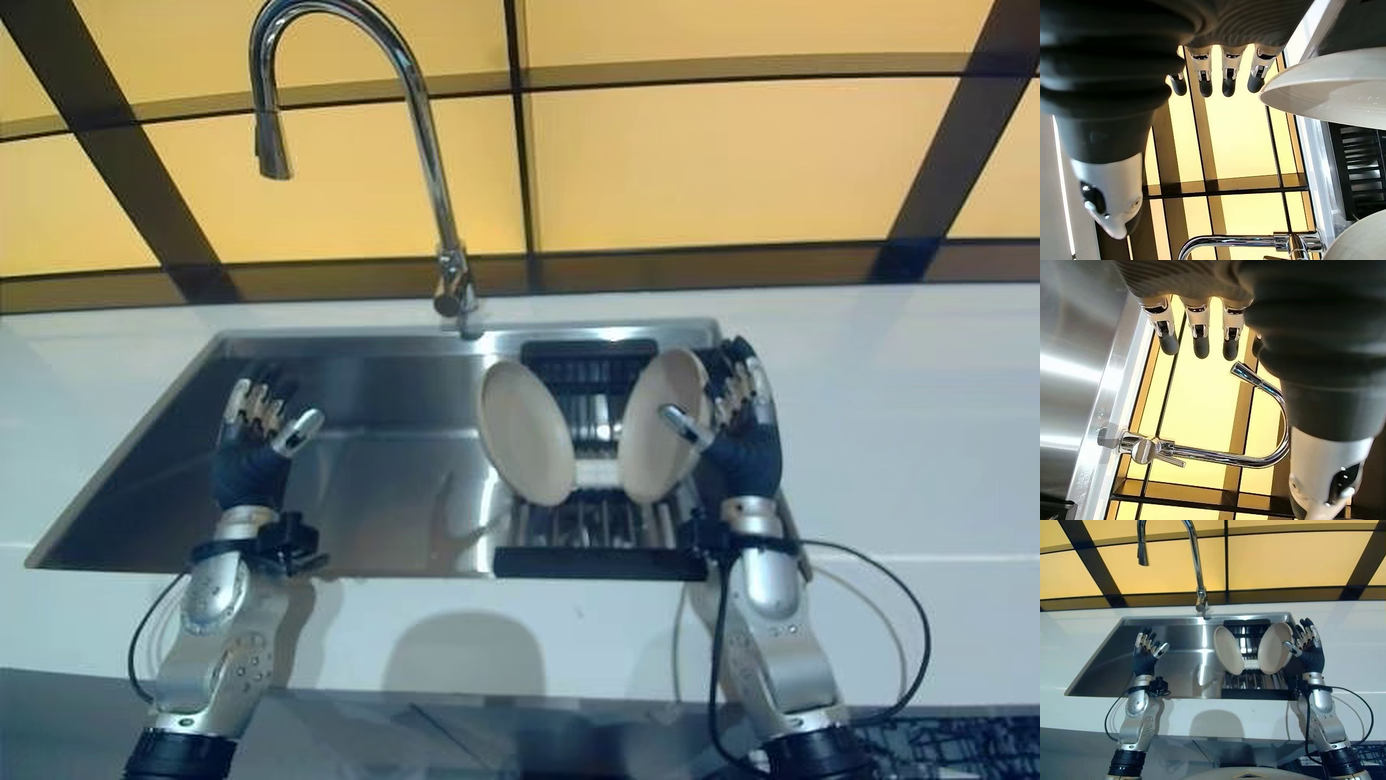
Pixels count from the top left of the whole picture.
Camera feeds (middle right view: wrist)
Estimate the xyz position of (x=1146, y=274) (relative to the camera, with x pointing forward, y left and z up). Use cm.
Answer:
(9.0, 2.8, 4.9)

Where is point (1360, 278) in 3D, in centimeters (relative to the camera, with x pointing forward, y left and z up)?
(4.9, -3.5, 2.6)

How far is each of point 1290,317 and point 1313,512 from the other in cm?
8.2

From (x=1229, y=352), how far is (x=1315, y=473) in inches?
6.32

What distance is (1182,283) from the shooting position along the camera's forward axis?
9.4 cm

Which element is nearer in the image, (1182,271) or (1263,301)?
(1263,301)

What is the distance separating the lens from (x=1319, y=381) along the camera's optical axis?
0.198ft

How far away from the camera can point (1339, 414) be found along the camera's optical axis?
63 mm

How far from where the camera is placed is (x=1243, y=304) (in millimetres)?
126

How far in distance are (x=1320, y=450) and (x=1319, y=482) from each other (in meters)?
0.016

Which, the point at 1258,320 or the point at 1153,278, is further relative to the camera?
the point at 1153,278

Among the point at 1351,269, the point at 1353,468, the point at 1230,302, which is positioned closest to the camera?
the point at 1351,269

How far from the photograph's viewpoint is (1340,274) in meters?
0.049

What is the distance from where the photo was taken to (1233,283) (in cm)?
7.1

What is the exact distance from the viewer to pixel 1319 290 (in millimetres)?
53

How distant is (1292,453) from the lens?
0.275 ft

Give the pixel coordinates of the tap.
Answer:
(1217, 456)
